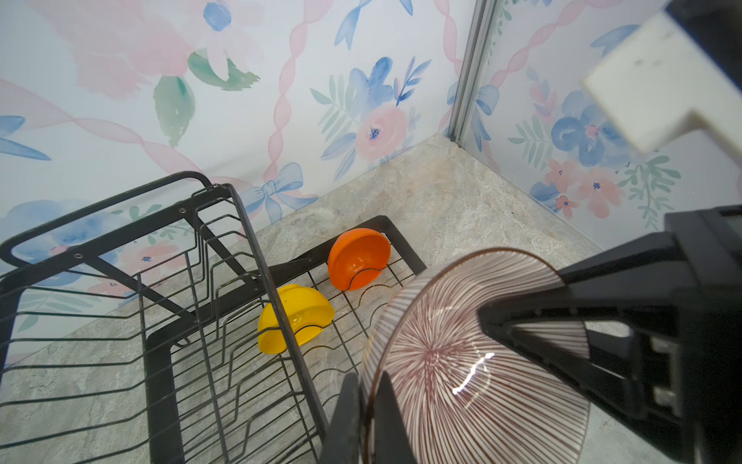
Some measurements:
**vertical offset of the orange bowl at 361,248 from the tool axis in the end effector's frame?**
down by 12.1 cm

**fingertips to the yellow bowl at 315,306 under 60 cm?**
yes

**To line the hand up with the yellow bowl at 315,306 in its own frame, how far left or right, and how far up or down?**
left by 6.3 cm / down by 14.6 cm

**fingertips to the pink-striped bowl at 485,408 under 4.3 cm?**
no

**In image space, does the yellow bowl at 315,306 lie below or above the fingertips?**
above

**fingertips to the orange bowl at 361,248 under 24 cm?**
no

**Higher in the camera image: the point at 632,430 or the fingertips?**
the fingertips

